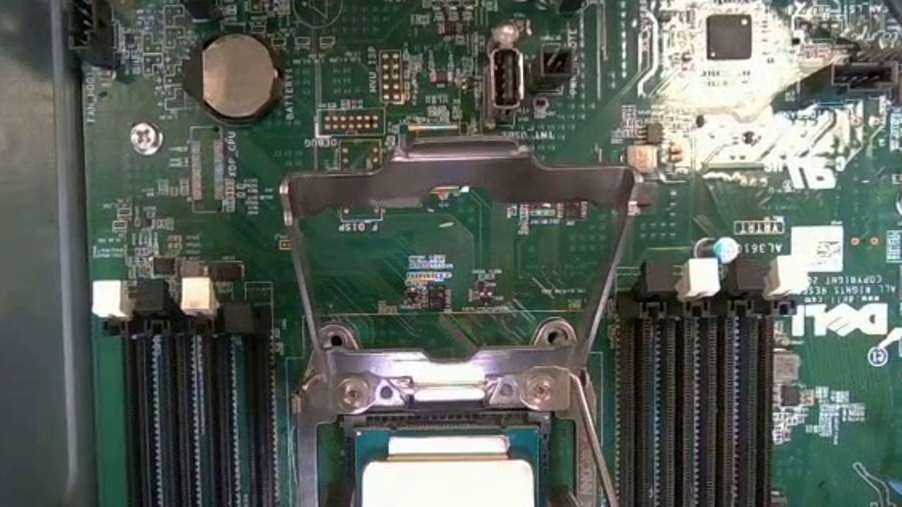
<question>The chip at 731,34 gets reached by a sideways scan starting at the image centre if the scan goes which way, right or left?</question>
<answer>right</answer>
<question>Which direction of camera yaw, left or right, would take the motherboard at 731,79 farther from the middle of the image?</question>
<answer>left</answer>
